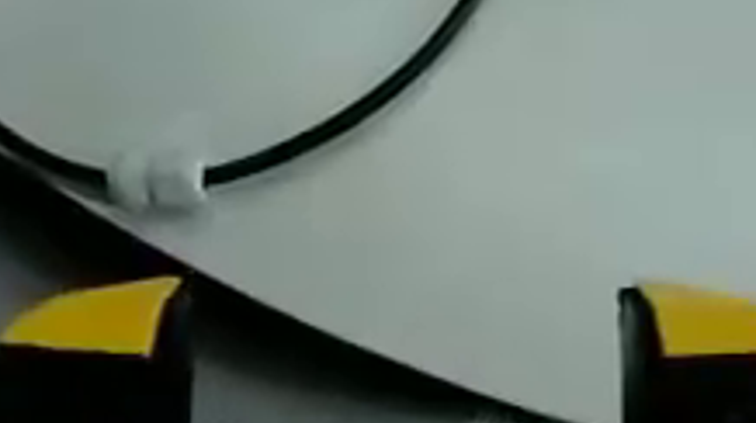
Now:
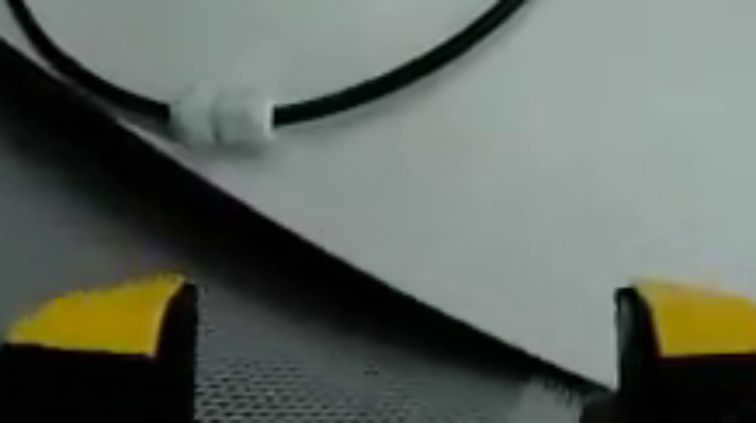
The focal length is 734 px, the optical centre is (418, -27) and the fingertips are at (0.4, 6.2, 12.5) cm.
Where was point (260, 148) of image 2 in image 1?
[192, 208]
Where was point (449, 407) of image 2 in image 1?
out of view
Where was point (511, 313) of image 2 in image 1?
[453, 353]
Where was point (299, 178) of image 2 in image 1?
[231, 236]
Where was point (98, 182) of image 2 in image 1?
[42, 250]
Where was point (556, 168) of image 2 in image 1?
[485, 209]
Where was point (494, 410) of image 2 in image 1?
out of view
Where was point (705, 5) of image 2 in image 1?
[622, 41]
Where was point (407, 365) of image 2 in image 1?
[346, 412]
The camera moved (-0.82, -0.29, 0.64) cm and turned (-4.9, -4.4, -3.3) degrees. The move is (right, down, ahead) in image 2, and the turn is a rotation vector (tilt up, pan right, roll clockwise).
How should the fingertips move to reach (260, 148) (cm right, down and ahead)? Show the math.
In image 1: (192, 208)
Lens distortion: too large to triangulate
Depth ≈ 22.5 cm
Right of the camera ≈ -5.0 cm
Down from the camera ≈ 5.6 cm
Offset = (right, down, depth) - fingertips = (-5.0, 5.6, 22.5) - (0.4, 6.2, 12.5) = (-5.4, -0.6, 10.0) cm
Would closing now pinch that exact spot? no
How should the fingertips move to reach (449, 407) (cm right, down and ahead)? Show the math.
In image 1: out of view, so can't triangulate
Depth ≈ 17.1 cm
Right of the camera ≈ 0.8 cm
Down from the camera ≈ 11.6 cm
Offset = (right, down, depth) - fingertips = (0.8, 11.6, 17.1) - (0.4, 6.2, 12.5) = (0.4, 5.4, 4.6) cm
Would closing now pinch that exact spot? no
